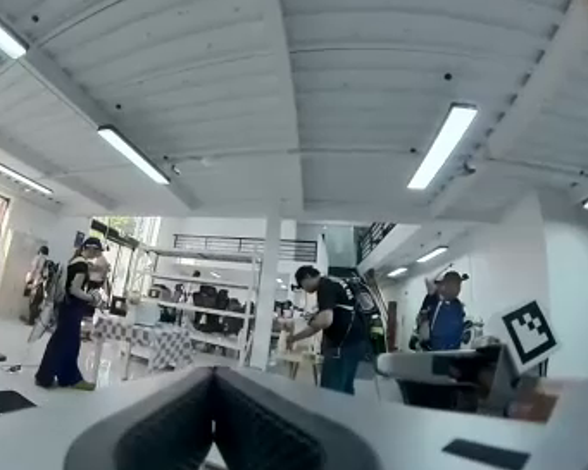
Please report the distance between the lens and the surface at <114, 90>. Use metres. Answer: About 1.820 m.
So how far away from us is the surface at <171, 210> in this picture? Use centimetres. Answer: About 430.8 cm.
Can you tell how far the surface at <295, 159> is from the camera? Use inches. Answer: About 111.1 in.
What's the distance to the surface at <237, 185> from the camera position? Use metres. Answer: About 3.654 m.
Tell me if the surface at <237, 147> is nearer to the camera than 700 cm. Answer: Yes.
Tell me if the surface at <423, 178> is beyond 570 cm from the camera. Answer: No.
